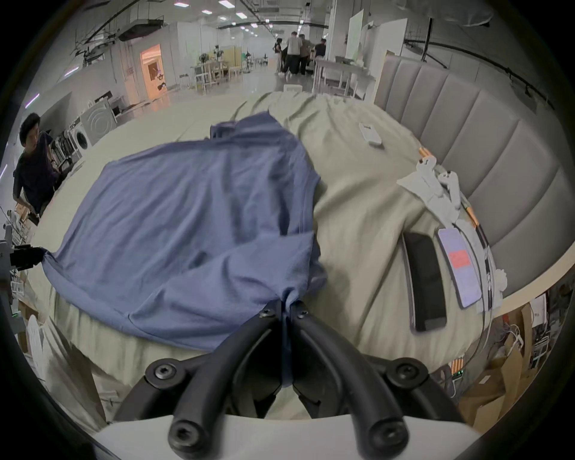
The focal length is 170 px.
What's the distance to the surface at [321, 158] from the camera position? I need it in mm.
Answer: 337
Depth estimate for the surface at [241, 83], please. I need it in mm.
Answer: 3338
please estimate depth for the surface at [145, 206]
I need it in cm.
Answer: 25
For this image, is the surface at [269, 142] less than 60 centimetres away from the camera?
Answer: Yep.
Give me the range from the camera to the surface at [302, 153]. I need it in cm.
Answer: 32
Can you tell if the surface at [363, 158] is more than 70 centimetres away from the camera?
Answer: Nope.
